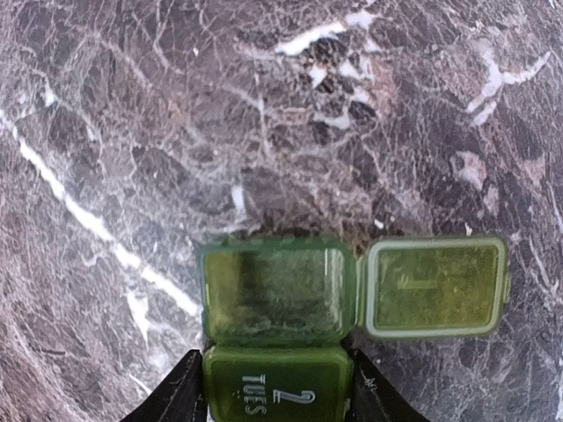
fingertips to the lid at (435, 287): 6cm
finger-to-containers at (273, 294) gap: 4cm
